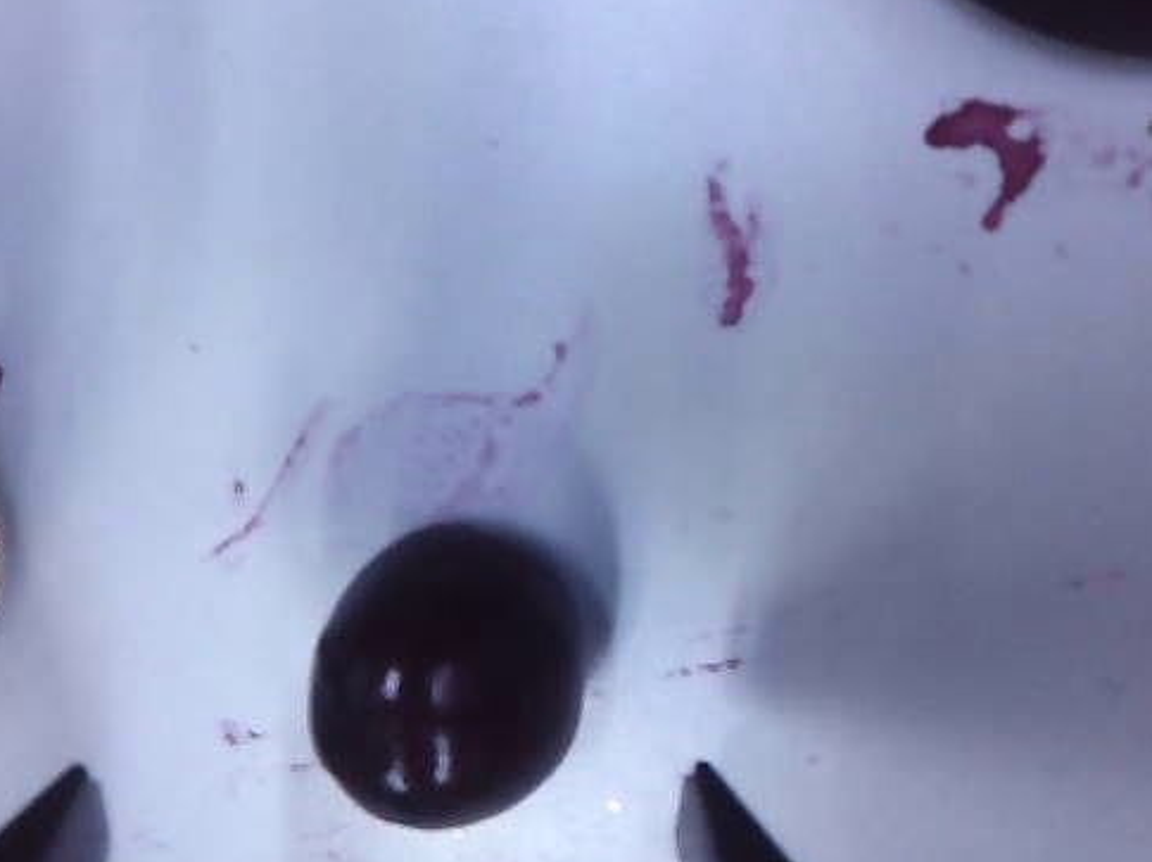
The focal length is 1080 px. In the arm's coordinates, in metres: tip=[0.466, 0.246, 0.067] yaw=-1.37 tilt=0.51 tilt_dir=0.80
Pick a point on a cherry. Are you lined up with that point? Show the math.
Cherry: at (450, 675)
Where the gripper would land: (422, 733)
Error right in the image ≈ 0.002 m
Error up in the image ≈ 0.005 m
Image right, in the arm's axes = (cos(yaw), sin(yaw)) = (cos(-1.37), sin(-1.37)) = (0.199, -0.980)
Image up, in the arm's axes = (-sin(yaw), cos(yaw)) = (0.980, 0.199)
Move = error right × image right + error up × image up = 0.002 × (0.199, -0.980) + 0.005 × (0.980, 0.199) = (0.005, -0.001) m
New position = tip + move = (0.466, 0.246) + (0.005, -0.001) = (0.471, 0.245) m
Distance to move = √(0.005² + (-0.001)²) = 0.005 m
Lined up (within 0.02 m)? 0.005 < 0.02, so yes
